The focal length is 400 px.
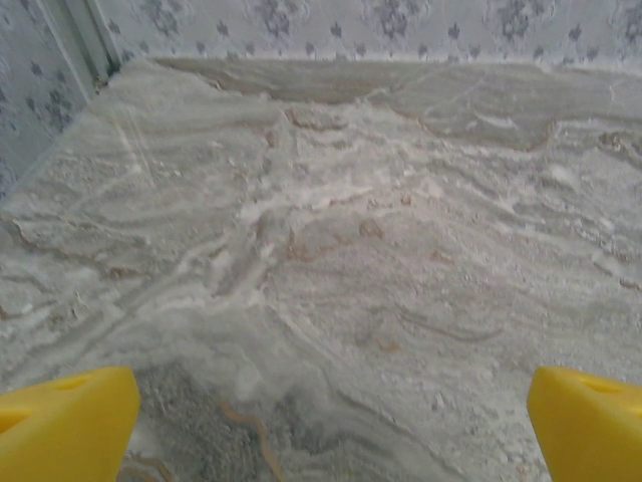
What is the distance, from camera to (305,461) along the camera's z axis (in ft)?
0.501

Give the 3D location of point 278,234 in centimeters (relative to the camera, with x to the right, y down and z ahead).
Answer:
(-2.8, -0.4, 23.2)

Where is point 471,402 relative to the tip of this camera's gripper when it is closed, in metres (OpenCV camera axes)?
(0.061, 0.033, 0.073)

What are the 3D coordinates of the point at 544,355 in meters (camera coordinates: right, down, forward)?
(0.100, 0.052, 0.179)

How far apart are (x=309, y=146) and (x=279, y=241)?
94 mm

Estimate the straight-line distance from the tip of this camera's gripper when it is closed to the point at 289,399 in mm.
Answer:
84

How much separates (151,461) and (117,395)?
0.288ft

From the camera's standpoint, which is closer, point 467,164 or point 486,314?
point 486,314

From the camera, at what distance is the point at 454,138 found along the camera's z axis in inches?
11.53

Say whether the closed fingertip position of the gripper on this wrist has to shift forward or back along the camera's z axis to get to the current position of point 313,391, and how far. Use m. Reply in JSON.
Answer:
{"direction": "forward", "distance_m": 0.078}

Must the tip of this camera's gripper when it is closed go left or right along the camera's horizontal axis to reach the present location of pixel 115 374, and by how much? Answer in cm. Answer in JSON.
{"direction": "left", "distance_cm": 4.8}

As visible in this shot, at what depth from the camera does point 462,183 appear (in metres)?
0.259

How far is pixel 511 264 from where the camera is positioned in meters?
0.214

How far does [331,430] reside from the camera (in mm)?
160

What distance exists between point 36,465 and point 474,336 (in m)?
0.170

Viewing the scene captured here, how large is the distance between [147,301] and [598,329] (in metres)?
0.224

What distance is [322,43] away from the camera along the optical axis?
40.3cm

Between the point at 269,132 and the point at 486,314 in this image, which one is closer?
the point at 486,314

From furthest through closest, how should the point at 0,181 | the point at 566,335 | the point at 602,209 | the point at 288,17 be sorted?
the point at 288,17 → the point at 0,181 → the point at 602,209 → the point at 566,335

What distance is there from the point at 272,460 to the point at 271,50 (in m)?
0.386

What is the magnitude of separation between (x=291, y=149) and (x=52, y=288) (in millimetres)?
171

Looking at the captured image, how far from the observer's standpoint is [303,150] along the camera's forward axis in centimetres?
28.6

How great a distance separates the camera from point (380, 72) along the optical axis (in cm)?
36.2

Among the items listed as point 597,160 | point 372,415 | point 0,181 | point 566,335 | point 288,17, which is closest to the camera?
point 372,415

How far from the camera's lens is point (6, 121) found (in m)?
0.330

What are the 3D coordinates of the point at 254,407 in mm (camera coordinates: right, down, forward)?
(-30, 70, 166)

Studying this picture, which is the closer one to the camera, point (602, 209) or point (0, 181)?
point (602, 209)
